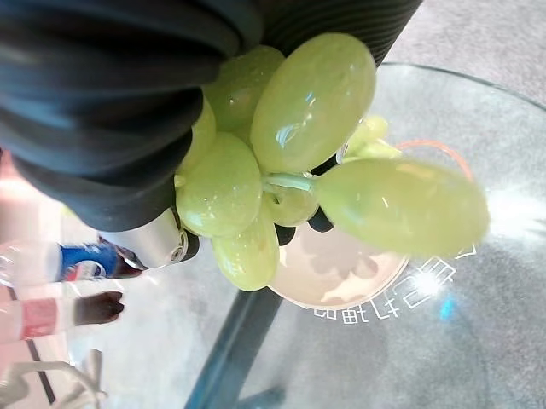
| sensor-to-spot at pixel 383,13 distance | 8 cm |
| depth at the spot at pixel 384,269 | 24 cm |
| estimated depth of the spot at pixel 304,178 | 9 cm |
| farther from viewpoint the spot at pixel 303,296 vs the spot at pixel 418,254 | the spot at pixel 303,296 |
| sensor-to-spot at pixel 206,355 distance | 38 cm |
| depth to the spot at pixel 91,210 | 6 cm |
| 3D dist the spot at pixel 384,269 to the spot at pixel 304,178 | 19 cm |
